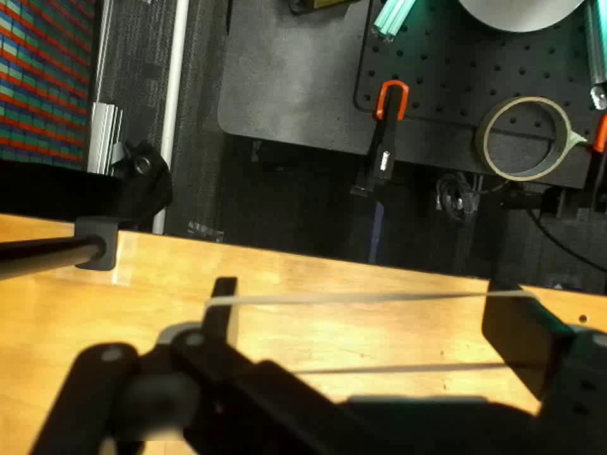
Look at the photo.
[request] Say whether the tape roll is located less than 260 mm from the camera that shot this. Reply YES or NO.
[reply] NO
[request] distance from camera to the black platform at (293, 82) (mm)? Reply in plain English.
[reply] The black platform at (293, 82) has a depth from the camera of 495 mm.
